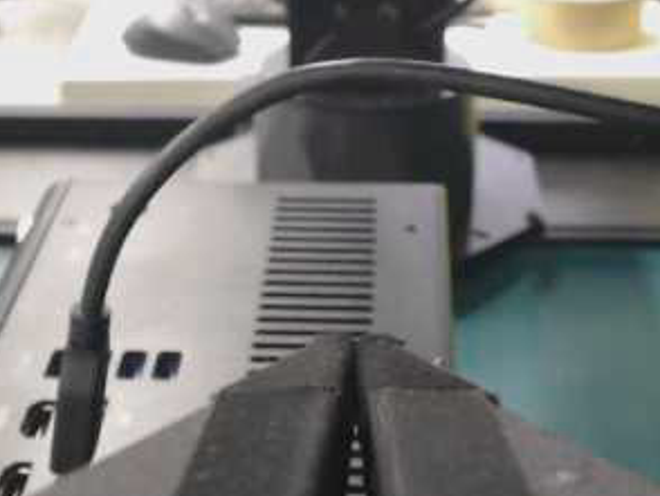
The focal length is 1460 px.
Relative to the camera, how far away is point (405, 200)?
0.428 meters

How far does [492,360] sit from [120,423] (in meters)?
0.383

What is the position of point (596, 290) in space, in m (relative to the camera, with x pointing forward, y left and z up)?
(0.756, -0.138, -0.022)

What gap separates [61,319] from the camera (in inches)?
14.49

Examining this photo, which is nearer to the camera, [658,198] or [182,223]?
[182,223]

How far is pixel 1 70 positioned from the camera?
250.4cm

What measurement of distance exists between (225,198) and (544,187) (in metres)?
0.465

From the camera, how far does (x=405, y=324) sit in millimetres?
372

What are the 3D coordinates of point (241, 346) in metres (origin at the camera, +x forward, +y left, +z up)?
(0.363, 0.022, -0.025)

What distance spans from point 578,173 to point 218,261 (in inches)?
20.56

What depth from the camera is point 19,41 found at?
8.663 feet

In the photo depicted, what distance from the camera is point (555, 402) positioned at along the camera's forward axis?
0.659 metres

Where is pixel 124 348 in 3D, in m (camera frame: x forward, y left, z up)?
(0.358, 0.050, -0.025)

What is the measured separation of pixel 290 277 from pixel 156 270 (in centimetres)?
3.6

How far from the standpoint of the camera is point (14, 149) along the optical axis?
0.935m

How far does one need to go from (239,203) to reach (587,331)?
337 millimetres

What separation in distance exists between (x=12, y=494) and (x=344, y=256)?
122 mm

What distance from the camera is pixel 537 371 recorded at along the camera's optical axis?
68.4 cm

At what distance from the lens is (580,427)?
2.104ft

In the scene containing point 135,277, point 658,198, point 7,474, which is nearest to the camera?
point 7,474

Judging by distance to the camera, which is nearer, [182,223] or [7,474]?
[7,474]

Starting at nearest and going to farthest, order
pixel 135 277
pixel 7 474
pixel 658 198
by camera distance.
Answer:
pixel 7 474 < pixel 135 277 < pixel 658 198
